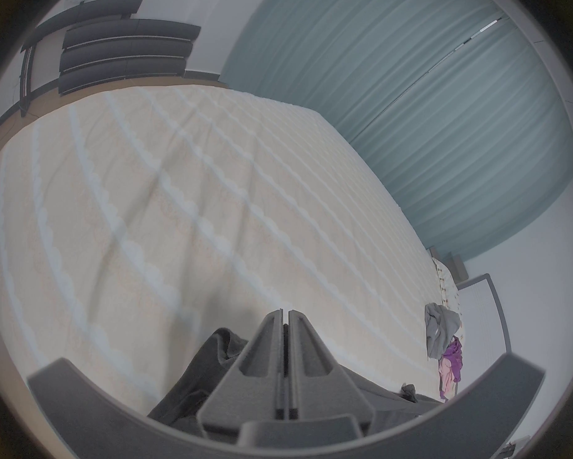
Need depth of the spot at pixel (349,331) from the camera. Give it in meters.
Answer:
Roughly 0.222 meters
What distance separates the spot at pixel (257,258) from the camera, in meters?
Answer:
Roughly 0.196 meters
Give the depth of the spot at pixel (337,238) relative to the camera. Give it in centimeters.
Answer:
Roughly 31.8 centimeters
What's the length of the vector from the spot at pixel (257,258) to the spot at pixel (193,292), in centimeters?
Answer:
Roughly 8.4 centimeters
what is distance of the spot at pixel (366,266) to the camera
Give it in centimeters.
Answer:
Roughly 33.8 centimeters
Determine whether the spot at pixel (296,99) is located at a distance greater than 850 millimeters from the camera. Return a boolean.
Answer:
True
